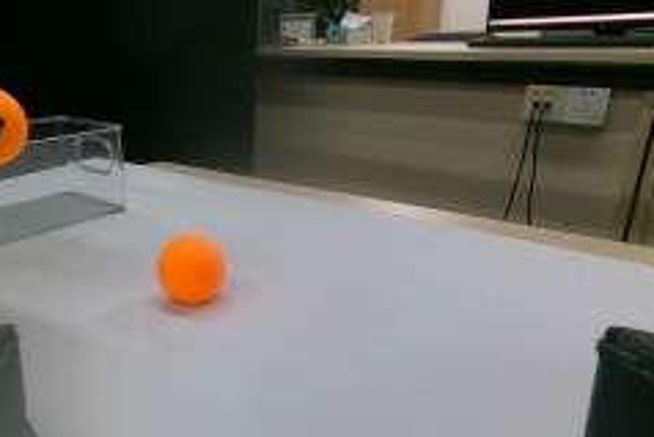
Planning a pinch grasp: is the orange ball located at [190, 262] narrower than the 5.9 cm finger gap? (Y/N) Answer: Y
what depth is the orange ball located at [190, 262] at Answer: 332 mm
